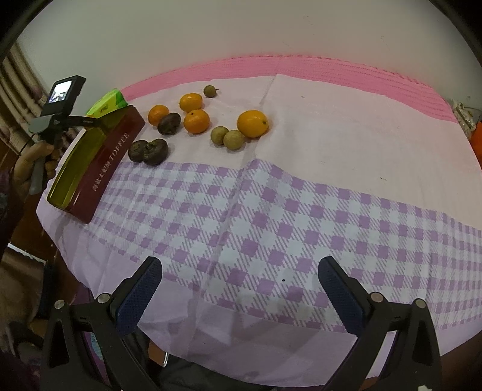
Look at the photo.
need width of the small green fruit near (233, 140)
24 millimetres
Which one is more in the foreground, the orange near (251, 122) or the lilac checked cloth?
The lilac checked cloth
